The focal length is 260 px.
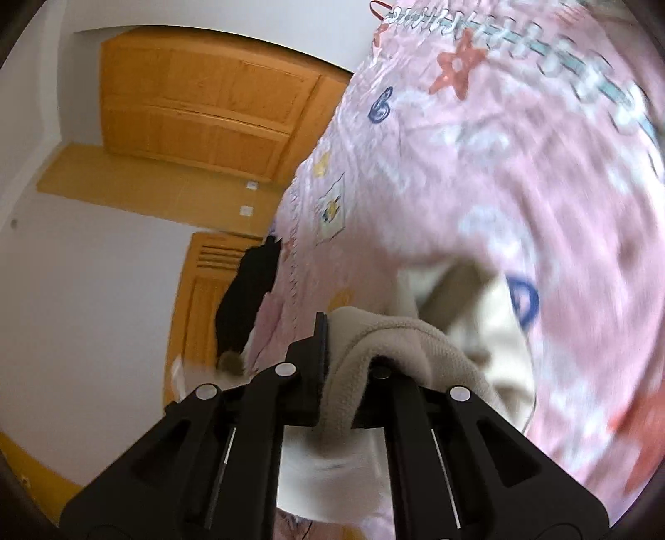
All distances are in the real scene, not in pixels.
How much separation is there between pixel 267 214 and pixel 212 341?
3.312 feet

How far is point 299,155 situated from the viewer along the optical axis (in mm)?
1735

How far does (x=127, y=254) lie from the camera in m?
1.247

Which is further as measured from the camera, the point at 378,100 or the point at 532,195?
the point at 378,100

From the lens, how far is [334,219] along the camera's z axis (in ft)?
2.303

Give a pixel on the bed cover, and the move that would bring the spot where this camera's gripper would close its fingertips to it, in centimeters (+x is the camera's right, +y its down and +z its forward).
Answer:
(520, 166), offset (22.3, -14.8, 10.3)

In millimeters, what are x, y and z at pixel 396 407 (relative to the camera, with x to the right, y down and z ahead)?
(18, 42, 62)

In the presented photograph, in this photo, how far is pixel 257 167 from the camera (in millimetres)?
1798

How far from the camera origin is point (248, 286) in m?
1.195

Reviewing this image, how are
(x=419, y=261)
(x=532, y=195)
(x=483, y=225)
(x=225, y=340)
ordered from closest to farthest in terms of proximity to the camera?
(x=532, y=195), (x=483, y=225), (x=419, y=261), (x=225, y=340)

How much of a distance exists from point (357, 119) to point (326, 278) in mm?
485

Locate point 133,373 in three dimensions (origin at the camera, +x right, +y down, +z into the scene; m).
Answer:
(-1.087, 0.621, 0.965)

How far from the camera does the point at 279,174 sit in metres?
1.871

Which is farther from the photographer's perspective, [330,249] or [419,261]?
[330,249]

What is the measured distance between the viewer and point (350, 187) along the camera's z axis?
0.656 meters

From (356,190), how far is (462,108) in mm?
339

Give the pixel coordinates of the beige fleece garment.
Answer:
(399, 341)

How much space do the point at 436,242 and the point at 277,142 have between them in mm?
1591

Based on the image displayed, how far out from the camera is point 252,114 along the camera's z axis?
4.680 ft
